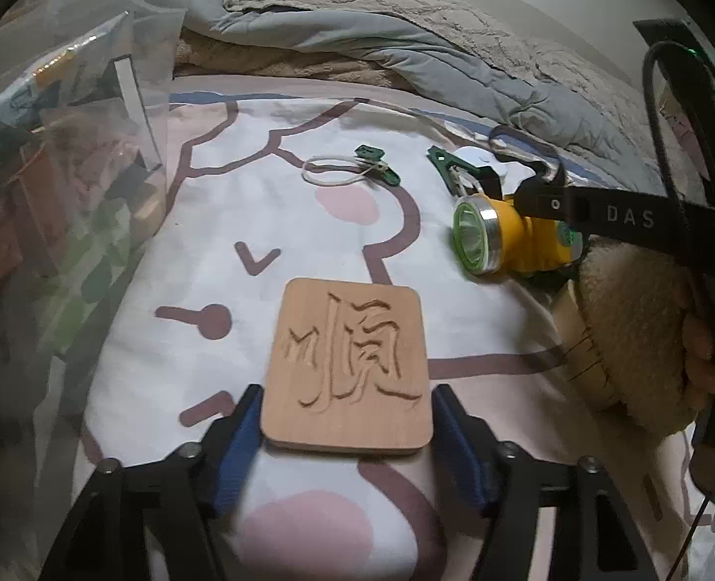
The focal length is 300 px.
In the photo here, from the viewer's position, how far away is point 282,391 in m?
0.101

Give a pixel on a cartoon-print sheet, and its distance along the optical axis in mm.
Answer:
(299, 231), 177 mm

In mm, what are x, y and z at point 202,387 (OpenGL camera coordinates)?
(-63, -39, -107)

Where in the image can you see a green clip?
[378, 165]

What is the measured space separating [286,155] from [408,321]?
176 mm

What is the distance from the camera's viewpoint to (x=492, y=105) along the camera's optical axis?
0.469 meters

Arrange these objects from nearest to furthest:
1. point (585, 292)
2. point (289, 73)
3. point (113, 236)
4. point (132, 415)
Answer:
point (132, 415) < point (113, 236) < point (585, 292) < point (289, 73)

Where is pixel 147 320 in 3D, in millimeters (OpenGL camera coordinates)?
(-104, -13, -123)

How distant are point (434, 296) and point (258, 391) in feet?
0.329

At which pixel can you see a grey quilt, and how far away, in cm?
[398, 59], 43.9 cm

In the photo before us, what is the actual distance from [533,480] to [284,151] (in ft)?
0.847

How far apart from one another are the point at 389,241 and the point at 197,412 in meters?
0.139

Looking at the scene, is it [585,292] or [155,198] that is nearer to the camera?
[585,292]

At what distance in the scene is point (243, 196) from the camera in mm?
192

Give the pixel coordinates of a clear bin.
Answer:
(78, 182)

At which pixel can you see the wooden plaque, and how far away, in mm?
(349, 364), 111 mm

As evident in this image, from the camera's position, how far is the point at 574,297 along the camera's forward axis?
0.505 ft

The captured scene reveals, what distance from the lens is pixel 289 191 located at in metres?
0.199

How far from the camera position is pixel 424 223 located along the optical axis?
0.198 meters

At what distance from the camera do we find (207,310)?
13.4cm

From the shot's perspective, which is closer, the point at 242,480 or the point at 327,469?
the point at 242,480

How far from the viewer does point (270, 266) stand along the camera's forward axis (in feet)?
0.517
